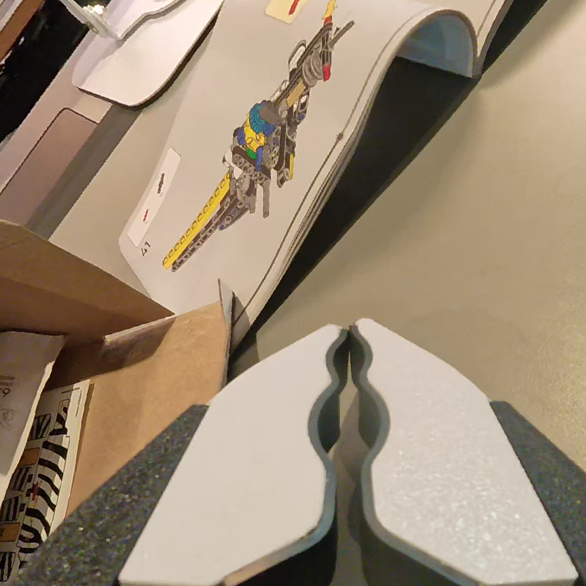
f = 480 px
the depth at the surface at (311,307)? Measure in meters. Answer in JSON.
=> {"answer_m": 0.190}
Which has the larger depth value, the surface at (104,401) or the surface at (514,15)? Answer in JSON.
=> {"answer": "surface at (104,401)"}
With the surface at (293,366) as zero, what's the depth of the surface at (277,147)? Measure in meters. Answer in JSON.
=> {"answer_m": 0.103}
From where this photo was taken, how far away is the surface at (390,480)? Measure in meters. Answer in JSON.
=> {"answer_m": 0.073}
